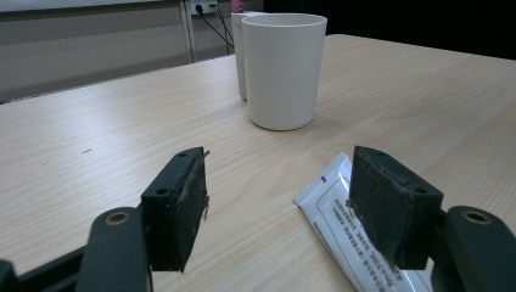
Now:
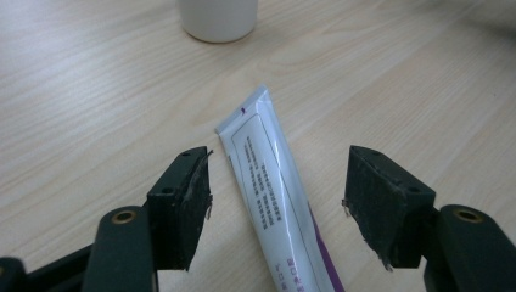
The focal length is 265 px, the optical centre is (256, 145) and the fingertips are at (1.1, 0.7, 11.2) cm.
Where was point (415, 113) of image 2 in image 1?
[503, 184]
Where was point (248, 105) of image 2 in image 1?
[329, 173]
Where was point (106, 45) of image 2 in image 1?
[181, 137]
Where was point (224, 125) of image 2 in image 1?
[304, 195]
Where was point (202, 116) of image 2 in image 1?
[278, 189]
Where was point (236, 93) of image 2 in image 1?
[307, 169]
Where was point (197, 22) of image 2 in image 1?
[264, 111]
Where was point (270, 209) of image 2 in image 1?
[386, 269]
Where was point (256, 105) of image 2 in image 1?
[338, 170]
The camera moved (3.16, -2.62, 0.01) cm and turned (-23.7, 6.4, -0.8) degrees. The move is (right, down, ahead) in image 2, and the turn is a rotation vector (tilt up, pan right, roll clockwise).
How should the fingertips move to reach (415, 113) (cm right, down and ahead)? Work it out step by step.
Match in image 1: (503, 184)
Lens distortion: small
With the camera's turn undone = (503, 184) rotated by (23.7, -6.4, 0.8) degrees = (458, 77)
Disparity in x = 458 − 415 = 43 px
Pixels from centre = 458 − 256 = 202 px
Depth = (focal length × move right − pixels from centre × move ahead) / disparity = (265 × 3.16 − 202 × 0.01) / 43 = (837.4 − 2.02) / 43 = 835.38 / 43 = 19.4 cm
Right of the camera ≈ 11.8 cm
Down from the camera ≈ -2.3 cm
Offset = (right, down, depth) − fingertips = (11.8, -2.3, 19.4) − (1.1, 0.7, 11.2) = (10.7, -3.0, 8.2) cm
Would the fingertips close on that exact spot? no
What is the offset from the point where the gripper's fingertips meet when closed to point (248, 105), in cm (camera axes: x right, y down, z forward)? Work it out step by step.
Match in image 1: (329, 173)
Lens distortion: small
With the camera's turn undone = (329, 173) rotated by (23.7, -6.4, 0.8) degrees = (300, 62)
Disparity in x = 300 − 248 = 52 px
Pixels from centre = 300 − 256 = 44 px
Depth = (focal length × move right − pixels from centre × move ahead) / disparity = (265 × 3.16 − 44 × 0.01) / 52 = (837.4 − 0.44) / 52 = 836.96 / 52 = 16.1 cm
Right of the camera = (x − centre x) × depth / focal length = (248 − 256) × 16.1 / 265 = -0.5 cm
Down from the camera = (y − centre y) × depth / focal length = (105 − 145) × 16.1 / 265 = -2.4 cm
Offset = (right, down, depth) − fingertips = (-0.5, -2.4, 16.1) − (1.1, 0.7, 11.2) = (-1.6, -3.1, 4.9) cm
Would the fingertips close on that exact spot? no
